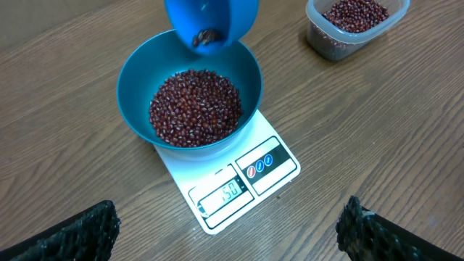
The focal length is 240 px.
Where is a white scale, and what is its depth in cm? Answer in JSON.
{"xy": [228, 175], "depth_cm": 31.0}
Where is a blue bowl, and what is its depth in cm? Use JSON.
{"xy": [235, 11], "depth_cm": 19.2}
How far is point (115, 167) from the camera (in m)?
0.33
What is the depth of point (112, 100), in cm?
37.8
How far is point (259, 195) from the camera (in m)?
0.30
